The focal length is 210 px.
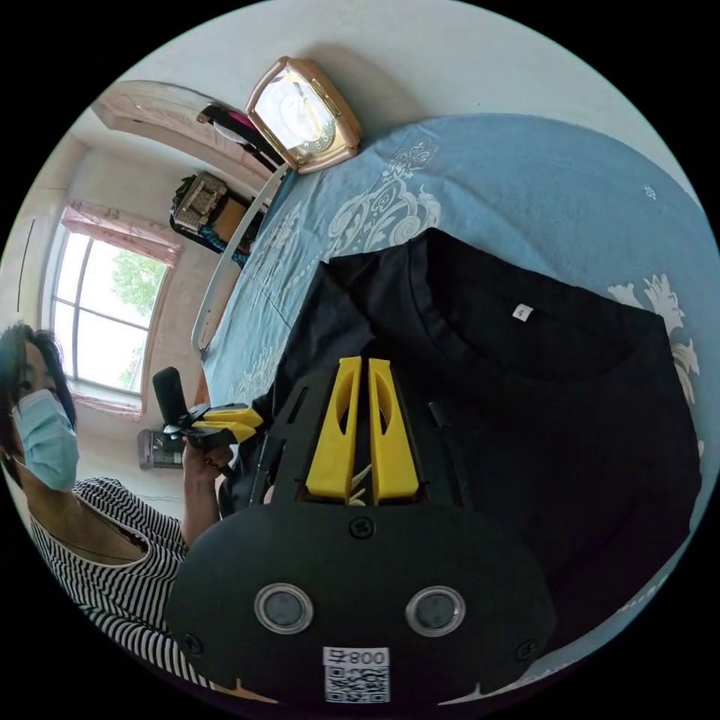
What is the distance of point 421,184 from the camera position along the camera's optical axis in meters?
0.276

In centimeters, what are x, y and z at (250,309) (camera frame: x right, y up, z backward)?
(-37.0, 19.0, -63.4)

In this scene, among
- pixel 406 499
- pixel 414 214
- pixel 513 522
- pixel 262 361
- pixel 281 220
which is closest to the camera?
pixel 406 499

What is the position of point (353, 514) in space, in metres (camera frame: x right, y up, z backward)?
(-0.002, -0.039, -0.048)

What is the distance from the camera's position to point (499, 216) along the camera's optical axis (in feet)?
0.628

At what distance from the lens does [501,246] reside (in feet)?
0.623

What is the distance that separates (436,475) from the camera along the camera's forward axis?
2.45 inches

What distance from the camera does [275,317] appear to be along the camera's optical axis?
500 millimetres

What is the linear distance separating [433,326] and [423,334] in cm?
1.4

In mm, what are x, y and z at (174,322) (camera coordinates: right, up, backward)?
(-2973, 700, -2520)

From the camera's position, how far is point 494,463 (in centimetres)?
16.3

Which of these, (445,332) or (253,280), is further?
(253,280)

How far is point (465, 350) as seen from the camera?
20.2 cm

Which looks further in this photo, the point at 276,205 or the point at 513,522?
the point at 276,205

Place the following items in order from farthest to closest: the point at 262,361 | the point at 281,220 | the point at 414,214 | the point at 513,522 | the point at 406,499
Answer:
the point at 281,220, the point at 262,361, the point at 414,214, the point at 513,522, the point at 406,499

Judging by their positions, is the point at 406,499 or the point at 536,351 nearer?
the point at 406,499

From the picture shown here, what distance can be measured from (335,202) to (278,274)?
256 millimetres

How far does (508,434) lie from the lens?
0.527 feet

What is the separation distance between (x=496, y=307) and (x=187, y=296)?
147.40 inches

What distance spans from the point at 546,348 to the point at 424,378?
130mm

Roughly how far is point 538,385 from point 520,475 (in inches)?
3.31

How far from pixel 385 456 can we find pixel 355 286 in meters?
0.292

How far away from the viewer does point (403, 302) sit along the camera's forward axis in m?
0.261
